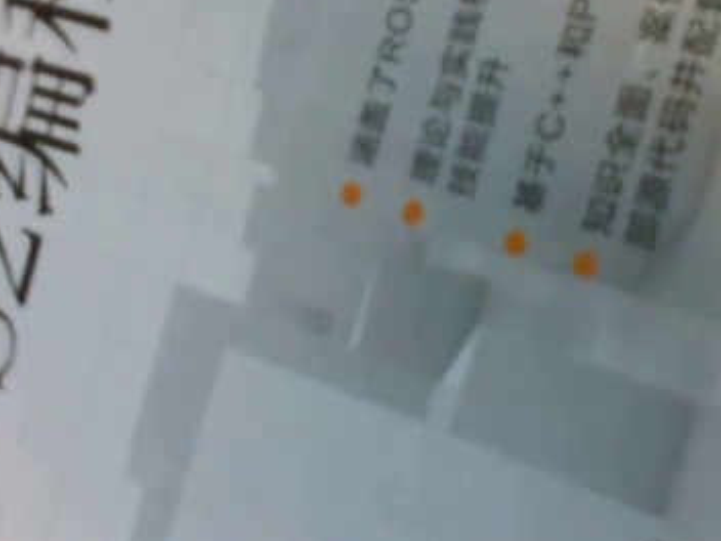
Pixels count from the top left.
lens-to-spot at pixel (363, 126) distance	15.7 centimeters
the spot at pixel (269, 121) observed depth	16.5 centimeters
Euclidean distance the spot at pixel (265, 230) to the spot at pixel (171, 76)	2.7 centimeters
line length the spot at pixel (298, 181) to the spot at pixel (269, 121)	0.9 centimeters
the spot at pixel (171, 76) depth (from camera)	17.3 centimeters
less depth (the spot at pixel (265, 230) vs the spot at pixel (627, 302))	the spot at pixel (627, 302)
